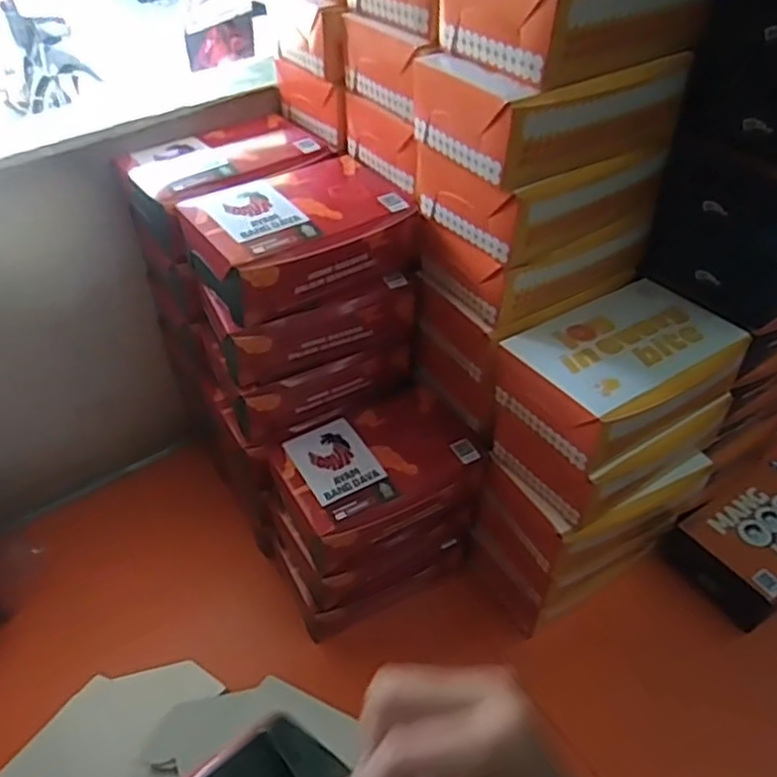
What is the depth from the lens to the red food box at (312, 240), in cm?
59.8
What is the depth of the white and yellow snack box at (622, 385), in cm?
56.8
